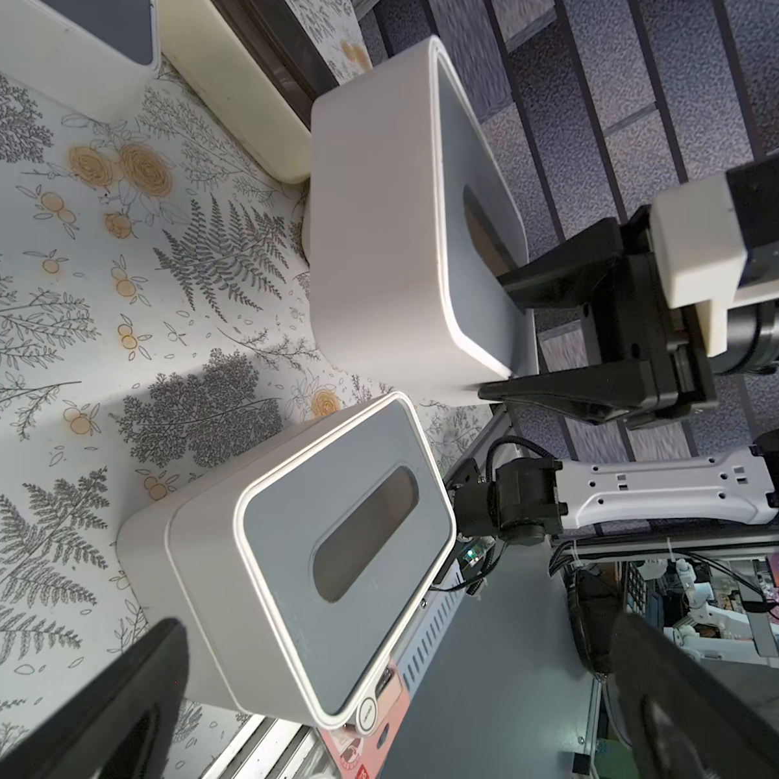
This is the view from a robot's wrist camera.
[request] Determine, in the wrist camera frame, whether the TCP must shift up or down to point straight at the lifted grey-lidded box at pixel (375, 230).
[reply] Up.
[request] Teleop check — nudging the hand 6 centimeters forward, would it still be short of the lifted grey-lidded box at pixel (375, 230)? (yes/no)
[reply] Yes.
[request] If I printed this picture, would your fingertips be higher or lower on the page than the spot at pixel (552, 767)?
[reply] Higher.
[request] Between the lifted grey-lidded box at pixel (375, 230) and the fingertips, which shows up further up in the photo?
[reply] The lifted grey-lidded box at pixel (375, 230).
